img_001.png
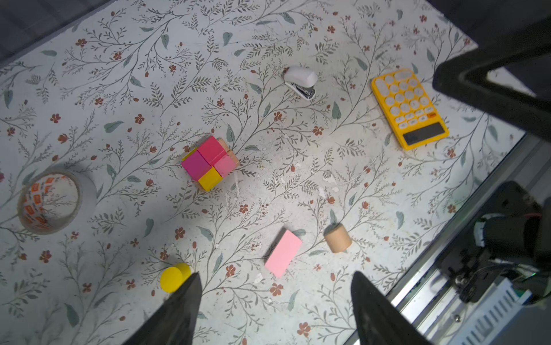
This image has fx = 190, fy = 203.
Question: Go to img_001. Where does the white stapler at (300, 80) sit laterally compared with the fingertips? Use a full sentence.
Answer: Centering the tool tip on the white stapler at (300, 80) calls for a sideways translation of 1.8 inches to the right.

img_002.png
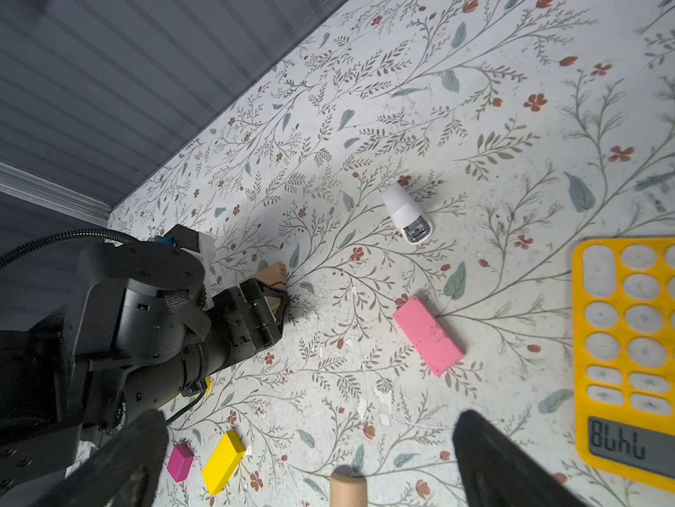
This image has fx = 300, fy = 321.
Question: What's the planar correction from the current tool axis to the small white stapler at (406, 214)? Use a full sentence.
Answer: To face the small white stapler at (406, 214) head-on, the hand should translate 3.4 inches to the right and 0.0 inches up.

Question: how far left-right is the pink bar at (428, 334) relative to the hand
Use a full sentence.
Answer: Measured sideways from the fingers, the position of the pink bar at (428, 334) is 4.1 inches to the right.

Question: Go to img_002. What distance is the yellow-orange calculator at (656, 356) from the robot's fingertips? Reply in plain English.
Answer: Straight-line range from the fingertips to the yellow-orange calculator at (656, 356): 8.9 inches.

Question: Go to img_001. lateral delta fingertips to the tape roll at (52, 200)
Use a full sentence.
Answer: Laterally, the tape roll at (52, 200) lies away from the gripper tips by 13.9 inches to the left.

